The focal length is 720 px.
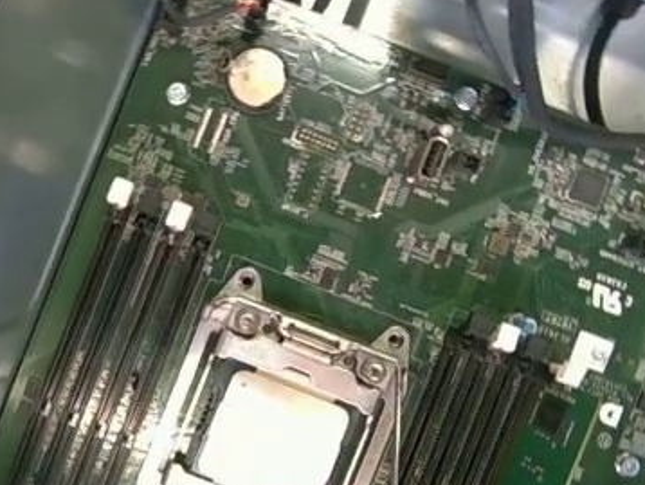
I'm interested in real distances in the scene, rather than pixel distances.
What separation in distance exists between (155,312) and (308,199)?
0.07m

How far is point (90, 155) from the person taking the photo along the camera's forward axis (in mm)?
234

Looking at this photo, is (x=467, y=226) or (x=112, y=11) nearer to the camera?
(x=112, y=11)

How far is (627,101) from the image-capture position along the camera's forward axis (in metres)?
0.28

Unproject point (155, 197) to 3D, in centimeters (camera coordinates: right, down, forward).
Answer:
(-5.4, -1.5, 22.9)

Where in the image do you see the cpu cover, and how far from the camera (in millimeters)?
(244,330), 243 millimeters

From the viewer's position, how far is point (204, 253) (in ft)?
0.80

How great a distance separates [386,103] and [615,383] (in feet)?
0.42

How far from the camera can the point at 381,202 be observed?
25.6 centimetres

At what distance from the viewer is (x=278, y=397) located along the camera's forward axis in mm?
242

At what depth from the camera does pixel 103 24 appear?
19.3 centimetres

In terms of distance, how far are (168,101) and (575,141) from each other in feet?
0.46

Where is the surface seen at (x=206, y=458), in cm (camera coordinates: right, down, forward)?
(-3.9, 7.3, 23.9)

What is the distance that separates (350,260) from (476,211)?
0.05 m

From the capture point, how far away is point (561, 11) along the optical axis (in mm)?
279

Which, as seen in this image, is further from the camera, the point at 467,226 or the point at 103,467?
the point at 467,226

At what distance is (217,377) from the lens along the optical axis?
243 mm
